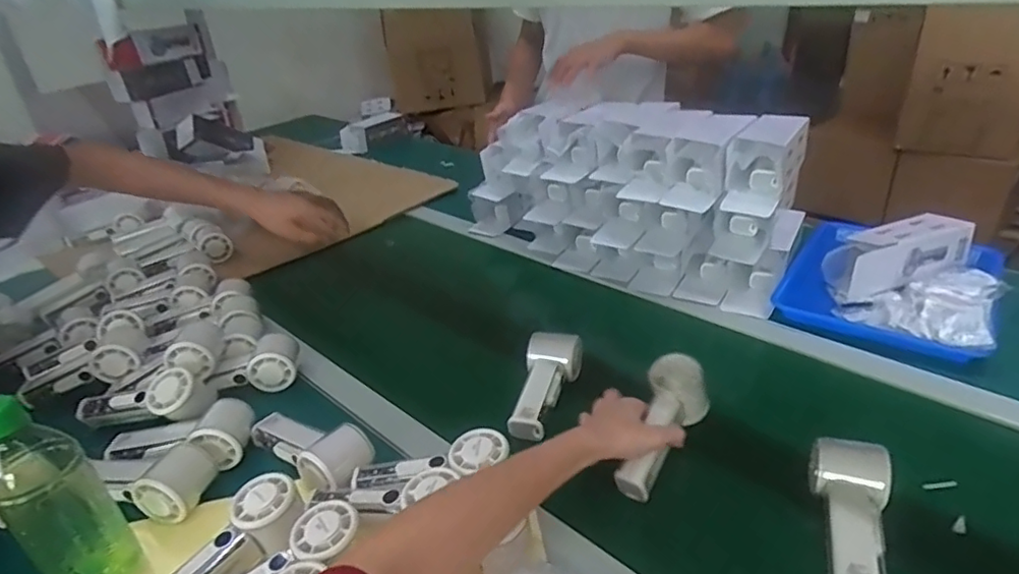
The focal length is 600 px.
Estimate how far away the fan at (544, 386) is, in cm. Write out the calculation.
Edge pixels: (560, 333), (531, 442)
True size ~ 13.4 cm
Size in the image = sqrt((560 - 531)**2 + (442 - 333)**2) = 113 px
Depth = focal length * true size / size in the image = 600 * 13.4 / 113 = 71.2 cm
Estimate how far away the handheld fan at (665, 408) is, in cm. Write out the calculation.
Edge pixels: (689, 356), (641, 502)
True size ~ 15.7 cm
Size in the image = sqrt((689 - 641)**2 + (502 - 356)**2) = 154 px
Depth = focal length * true size / size in the image = 600 * 15.7 / 154 = 61.2 cm
